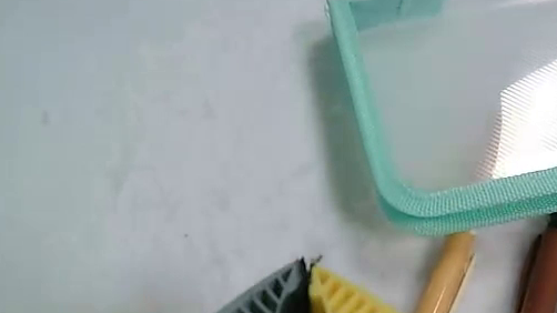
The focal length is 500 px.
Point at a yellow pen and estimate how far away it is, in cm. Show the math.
Location: (445, 283)
Edge pixels: (429, 275), (461, 289)
Apparent size = sqrt((461 - 429)^2 + (289 - 275)^2) = 35 px
True size: about 1.4 cm
Depth = focal length * true size / apparent size = 500 * 1.4 / 35 = 20.0 cm
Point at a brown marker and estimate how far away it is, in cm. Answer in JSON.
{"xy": [546, 274], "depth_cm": 20.1}
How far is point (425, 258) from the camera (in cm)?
22.1
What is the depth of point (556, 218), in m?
0.212
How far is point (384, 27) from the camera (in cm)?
27.7
